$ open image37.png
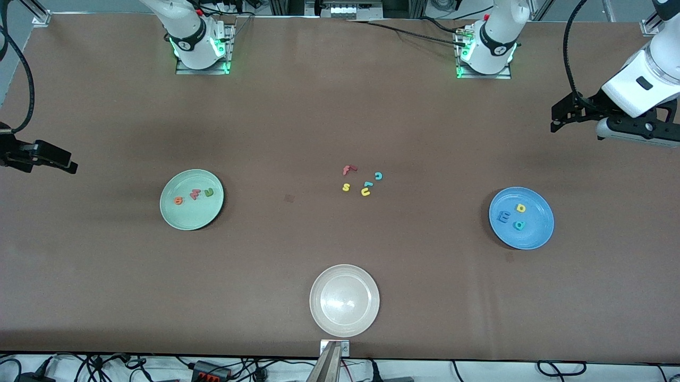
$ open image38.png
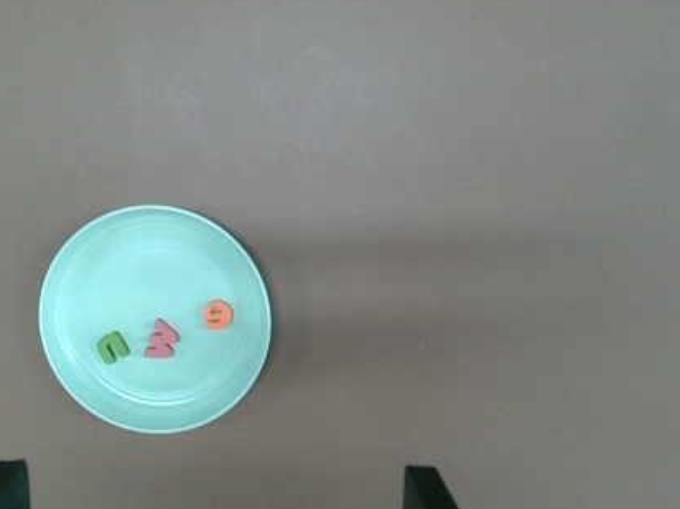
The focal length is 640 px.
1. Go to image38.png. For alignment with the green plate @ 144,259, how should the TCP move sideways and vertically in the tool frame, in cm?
left: 9.0; up: 0.3
